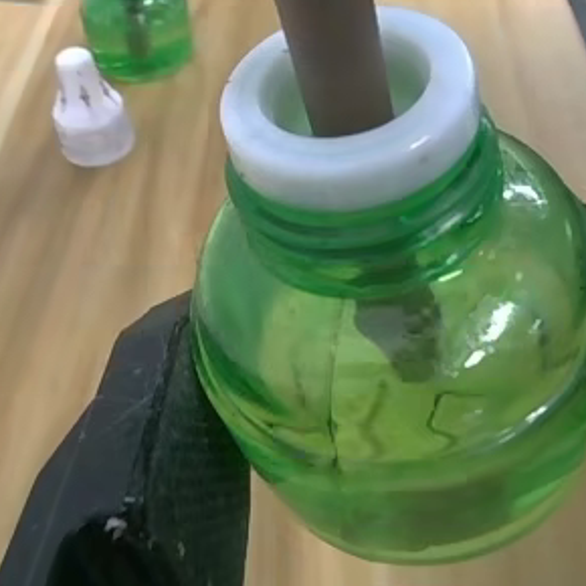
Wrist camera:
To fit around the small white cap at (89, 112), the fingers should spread 2.6 centimetres.
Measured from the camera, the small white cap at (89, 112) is 30.4 centimetres away.
